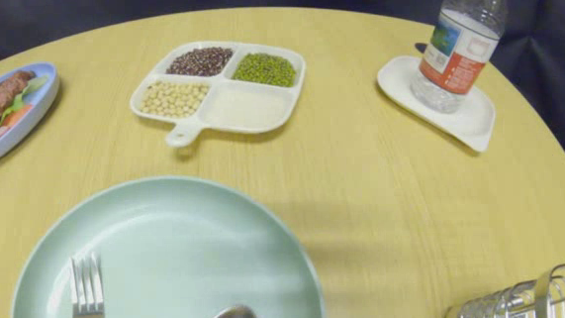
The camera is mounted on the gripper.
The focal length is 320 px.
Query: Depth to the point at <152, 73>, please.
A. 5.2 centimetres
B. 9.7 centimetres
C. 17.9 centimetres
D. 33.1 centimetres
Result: D. 33.1 centimetres
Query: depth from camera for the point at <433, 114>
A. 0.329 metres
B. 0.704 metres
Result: A. 0.329 metres
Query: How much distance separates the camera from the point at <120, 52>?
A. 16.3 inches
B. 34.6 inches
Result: A. 16.3 inches
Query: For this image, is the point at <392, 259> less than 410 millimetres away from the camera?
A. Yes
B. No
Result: A. Yes
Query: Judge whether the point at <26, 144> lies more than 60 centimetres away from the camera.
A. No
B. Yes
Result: A. No
